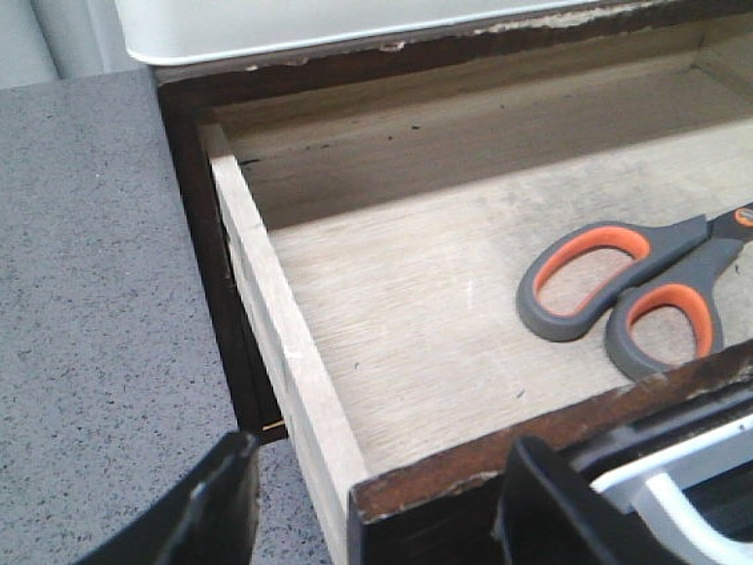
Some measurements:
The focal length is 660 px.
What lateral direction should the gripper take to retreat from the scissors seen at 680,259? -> Left.
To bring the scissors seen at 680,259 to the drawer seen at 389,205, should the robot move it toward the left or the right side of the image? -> Left.
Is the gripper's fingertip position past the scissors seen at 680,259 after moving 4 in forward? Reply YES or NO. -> NO.
